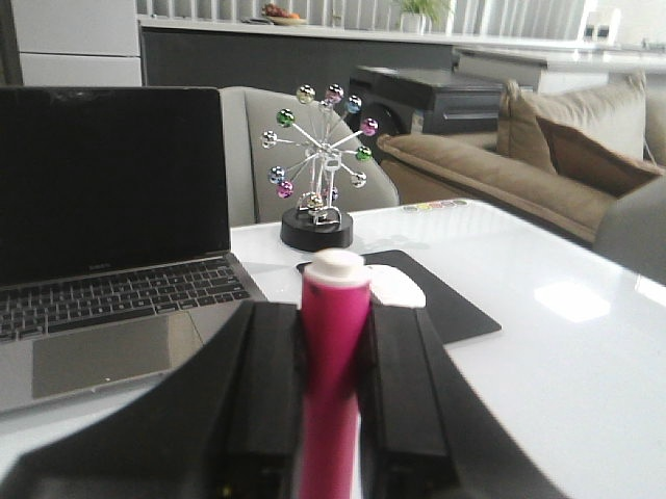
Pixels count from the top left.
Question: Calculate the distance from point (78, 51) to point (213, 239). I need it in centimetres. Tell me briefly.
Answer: Measured point to point, point (78, 51) and point (213, 239) are 251.0 cm apart.

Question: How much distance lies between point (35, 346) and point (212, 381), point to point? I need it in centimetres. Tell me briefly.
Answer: Taking depth into account, point (35, 346) and point (212, 381) are 45.5 cm apart.

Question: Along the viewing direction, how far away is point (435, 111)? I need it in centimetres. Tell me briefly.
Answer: Looking through the camera, point (435, 111) is about 188.0 cm away.

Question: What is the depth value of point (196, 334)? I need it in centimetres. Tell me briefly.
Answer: Looking through the camera, point (196, 334) is about 49.3 cm away.

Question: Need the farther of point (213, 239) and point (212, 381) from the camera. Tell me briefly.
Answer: For point (213, 239) versus point (212, 381), the deeper object is point (213, 239).

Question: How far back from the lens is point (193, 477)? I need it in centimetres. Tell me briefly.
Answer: From where the picture was taken, point (193, 477) is about 6.0 cm away.

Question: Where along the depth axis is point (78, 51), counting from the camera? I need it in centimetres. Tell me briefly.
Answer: From the viewpoint of this photo, point (78, 51) is 266.5 cm away.

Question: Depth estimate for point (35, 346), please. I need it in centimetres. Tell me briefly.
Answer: The range from the camera to point (35, 346) is 45.7 cm.

